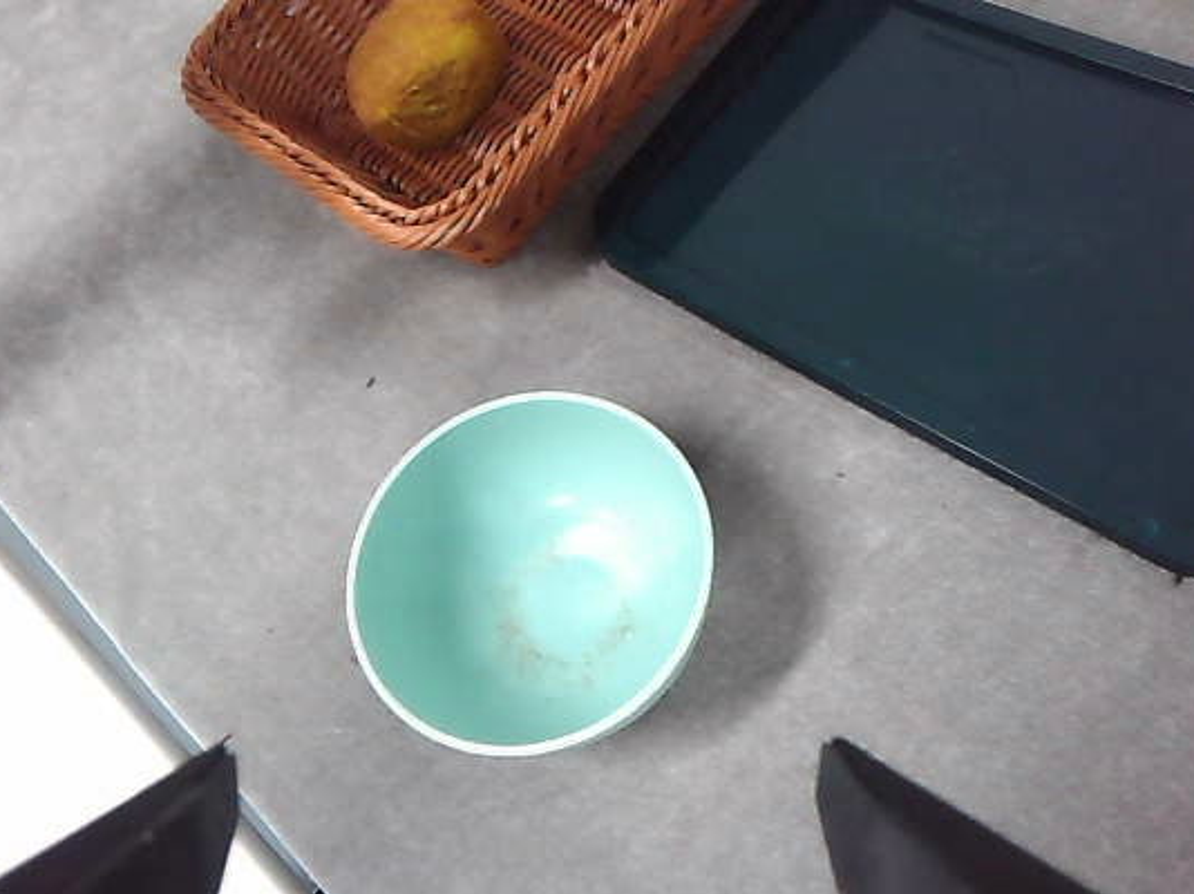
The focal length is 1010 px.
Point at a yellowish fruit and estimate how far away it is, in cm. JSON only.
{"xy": [428, 68], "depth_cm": 39.9}
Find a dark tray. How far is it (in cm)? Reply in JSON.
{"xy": [958, 267], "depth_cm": 35.5}
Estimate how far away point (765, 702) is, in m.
0.327
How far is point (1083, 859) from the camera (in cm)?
28.3
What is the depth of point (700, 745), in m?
0.329
